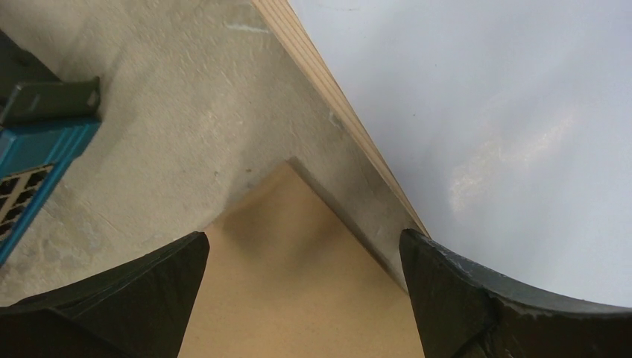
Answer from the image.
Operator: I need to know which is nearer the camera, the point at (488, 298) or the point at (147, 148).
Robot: point at (488, 298)
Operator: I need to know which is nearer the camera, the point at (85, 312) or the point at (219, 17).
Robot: point at (85, 312)
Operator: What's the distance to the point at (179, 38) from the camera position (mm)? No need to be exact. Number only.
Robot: 141
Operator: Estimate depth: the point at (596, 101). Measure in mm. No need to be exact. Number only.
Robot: 124
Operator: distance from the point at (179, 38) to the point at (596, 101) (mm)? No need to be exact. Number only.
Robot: 174
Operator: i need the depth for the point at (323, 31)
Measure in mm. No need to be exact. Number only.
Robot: 131
